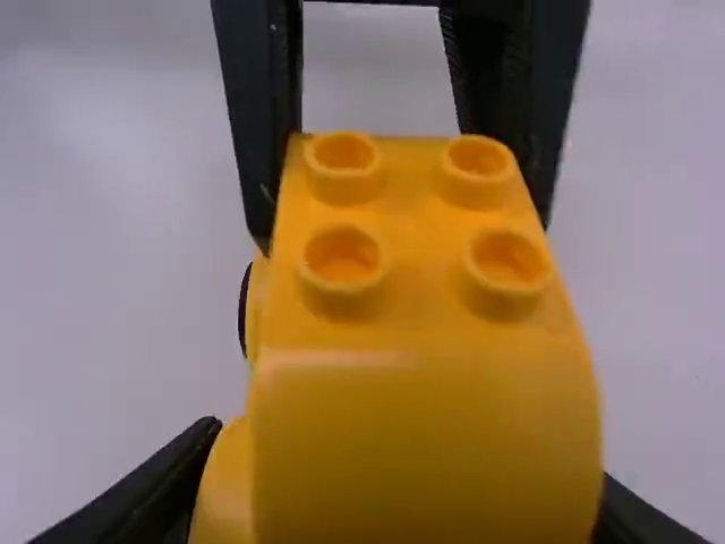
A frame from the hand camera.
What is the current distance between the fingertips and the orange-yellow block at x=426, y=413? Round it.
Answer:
approximately 0.06 m
